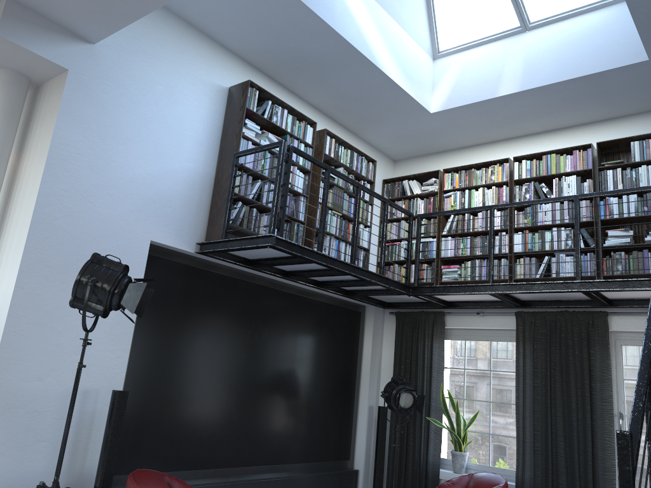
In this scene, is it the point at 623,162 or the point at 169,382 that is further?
the point at 623,162

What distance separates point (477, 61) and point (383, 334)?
354 centimetres

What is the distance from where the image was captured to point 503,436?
20.2 ft

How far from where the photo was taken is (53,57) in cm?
423

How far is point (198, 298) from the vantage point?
205 inches

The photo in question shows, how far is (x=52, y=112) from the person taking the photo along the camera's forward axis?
4277 mm

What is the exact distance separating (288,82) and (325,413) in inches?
147

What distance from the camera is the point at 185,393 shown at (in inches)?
196

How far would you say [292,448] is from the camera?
5.96 m

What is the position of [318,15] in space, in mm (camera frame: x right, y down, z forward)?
(-65, -1824, 4989)

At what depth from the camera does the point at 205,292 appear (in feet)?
17.3

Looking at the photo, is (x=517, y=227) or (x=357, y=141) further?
(x=357, y=141)

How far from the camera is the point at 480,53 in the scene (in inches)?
249

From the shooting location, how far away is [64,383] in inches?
159

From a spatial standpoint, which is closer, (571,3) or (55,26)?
(55,26)

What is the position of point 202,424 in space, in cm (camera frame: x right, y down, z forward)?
(-111, 184, 509)

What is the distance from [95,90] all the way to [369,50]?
8.54 feet

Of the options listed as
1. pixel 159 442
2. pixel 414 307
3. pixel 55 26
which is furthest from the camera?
pixel 414 307

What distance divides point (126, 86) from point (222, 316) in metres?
2.26

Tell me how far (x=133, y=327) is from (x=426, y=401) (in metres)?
3.60

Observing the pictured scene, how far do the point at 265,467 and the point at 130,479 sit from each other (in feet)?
6.99

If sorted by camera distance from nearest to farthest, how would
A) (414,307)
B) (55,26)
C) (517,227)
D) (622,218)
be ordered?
1. (55,26)
2. (622,218)
3. (517,227)
4. (414,307)

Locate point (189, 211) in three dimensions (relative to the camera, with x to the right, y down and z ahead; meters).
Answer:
(-1.22, -0.09, 5.07)
